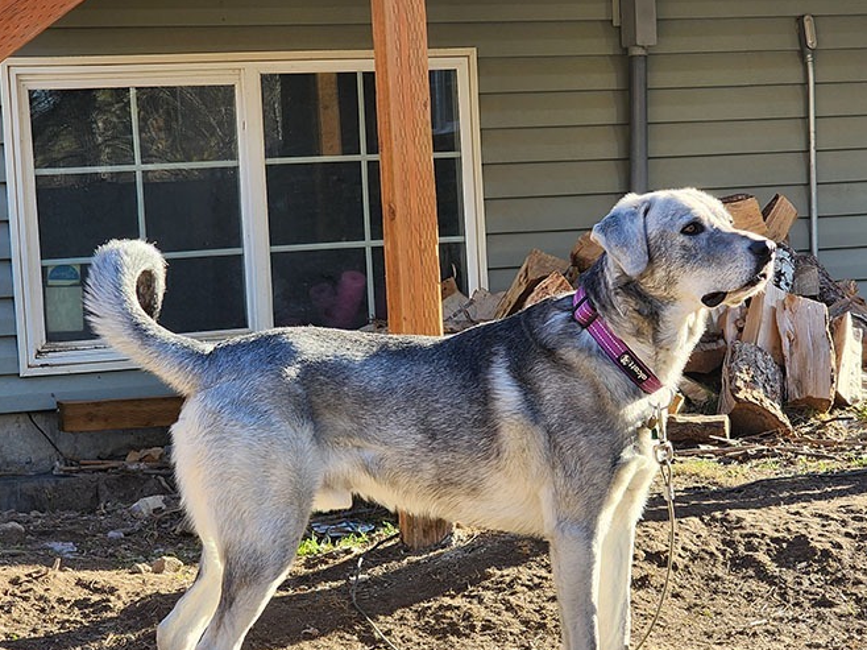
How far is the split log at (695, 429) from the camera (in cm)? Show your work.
Opposite edges: (667, 429), (730, 429)
Real size ≈ 35.1 cm
Apparent size = 730 - 667 = 63 px
Focal length ≈ 1360 px
Distance from the camera = focal length · real size / apparent size = 1360 · 35.1 / 63 = 757.7 cm
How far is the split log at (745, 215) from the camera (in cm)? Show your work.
Opposite edges: (745, 194), (763, 236)
Real size ≈ 29.6 cm
Apparent size = √((763 - 745)² + (236 - 194)²) = 46 px
Distance from the camera = focal length · real size / apparent size = 1360 · 29.6 / 46 = 875.1 cm
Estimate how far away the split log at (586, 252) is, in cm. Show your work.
Opposite edges: (595, 239), (571, 267)
Real size ≈ 23.0 cm
Apparent size = √((595 - 571)² + (267 - 239)²) = 37 px
Distance from the camera = focal length · real size / apparent size = 1360 · 23.0 / 37 = 845.4 cm
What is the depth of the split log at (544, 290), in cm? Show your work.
Opposite edges: (523, 304), (573, 287)
Real size ≈ 31.3 cm
Apparent size = √((573 - 523)² + (304 - 287)²) = 53 px
Distance from the camera = focal length · real size / apparent size = 1360 · 31.3 / 53 = 803.2 cm
